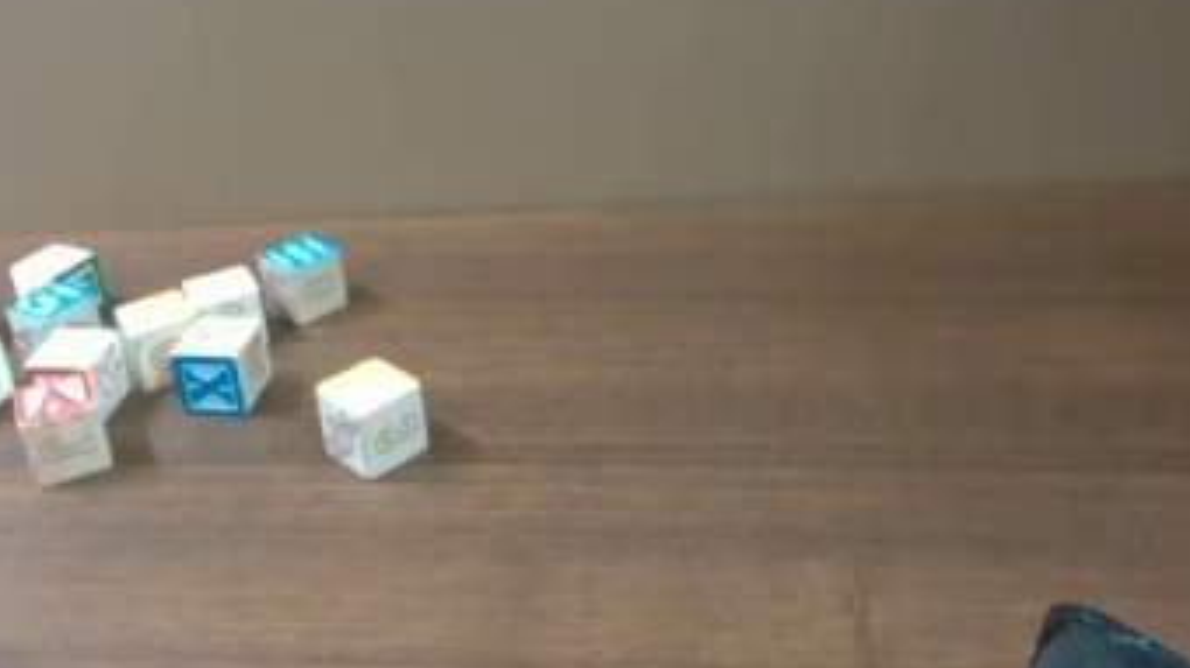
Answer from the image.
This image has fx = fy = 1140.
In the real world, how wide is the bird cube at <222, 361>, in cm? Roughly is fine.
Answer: 4 centimetres
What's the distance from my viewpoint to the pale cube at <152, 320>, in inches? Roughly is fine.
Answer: 19 inches
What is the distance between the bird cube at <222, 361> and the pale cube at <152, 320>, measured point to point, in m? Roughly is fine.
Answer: 0.05 metres
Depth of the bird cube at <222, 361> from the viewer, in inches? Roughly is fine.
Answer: 18 inches
